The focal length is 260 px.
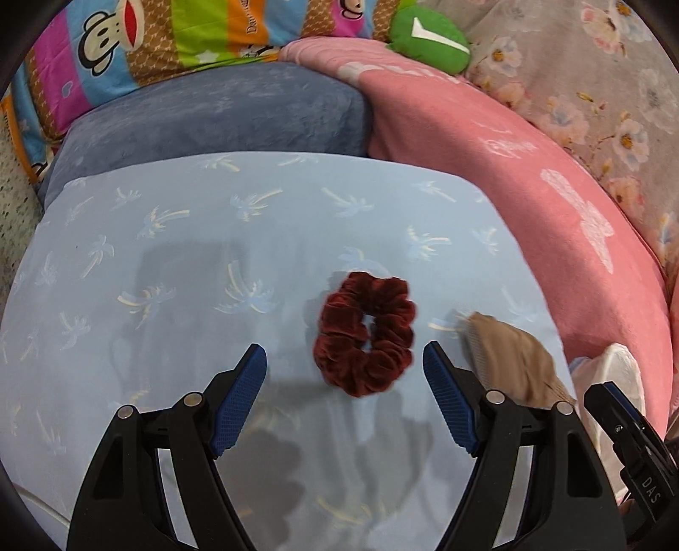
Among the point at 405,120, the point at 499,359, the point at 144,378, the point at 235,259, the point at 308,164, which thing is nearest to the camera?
the point at 144,378

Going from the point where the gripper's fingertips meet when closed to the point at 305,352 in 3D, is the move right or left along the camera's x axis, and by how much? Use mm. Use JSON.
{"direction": "left", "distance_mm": 26}

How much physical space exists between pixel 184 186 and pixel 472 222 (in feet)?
1.069

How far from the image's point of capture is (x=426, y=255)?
0.763ft

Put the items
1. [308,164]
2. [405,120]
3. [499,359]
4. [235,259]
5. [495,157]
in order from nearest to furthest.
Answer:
[499,359]
[235,259]
[308,164]
[495,157]
[405,120]

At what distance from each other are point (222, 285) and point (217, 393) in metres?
0.115

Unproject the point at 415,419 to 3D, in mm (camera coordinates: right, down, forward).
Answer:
(47, 95, 152)

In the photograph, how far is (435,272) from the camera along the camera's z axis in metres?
0.224

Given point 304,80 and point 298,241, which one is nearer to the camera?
point 298,241

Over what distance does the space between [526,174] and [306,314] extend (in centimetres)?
39.6

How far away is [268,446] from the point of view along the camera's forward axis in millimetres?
127

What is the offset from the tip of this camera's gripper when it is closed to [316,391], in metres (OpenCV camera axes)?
(-0.018, 0.037, 0.021)

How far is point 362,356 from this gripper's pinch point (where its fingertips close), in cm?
1.8

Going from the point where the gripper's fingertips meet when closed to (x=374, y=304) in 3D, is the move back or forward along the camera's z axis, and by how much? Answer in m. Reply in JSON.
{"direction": "forward", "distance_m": 0.038}

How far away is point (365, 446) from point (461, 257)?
19.4 centimetres

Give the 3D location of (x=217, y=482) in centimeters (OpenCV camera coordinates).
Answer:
(-3.2, 5.2, 4.4)

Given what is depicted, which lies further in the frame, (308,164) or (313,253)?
(308,164)

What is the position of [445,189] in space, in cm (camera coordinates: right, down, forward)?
(13.0, -11.4, 30.7)

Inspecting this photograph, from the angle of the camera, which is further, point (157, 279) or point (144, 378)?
point (157, 279)

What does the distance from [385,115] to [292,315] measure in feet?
1.630

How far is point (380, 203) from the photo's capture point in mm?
258

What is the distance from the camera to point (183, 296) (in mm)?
165

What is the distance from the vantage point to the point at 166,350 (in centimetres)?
14.2

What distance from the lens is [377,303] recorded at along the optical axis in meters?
0.168

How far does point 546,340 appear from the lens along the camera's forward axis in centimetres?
21.0

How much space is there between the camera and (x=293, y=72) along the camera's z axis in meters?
0.517

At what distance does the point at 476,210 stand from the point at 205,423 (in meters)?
0.344
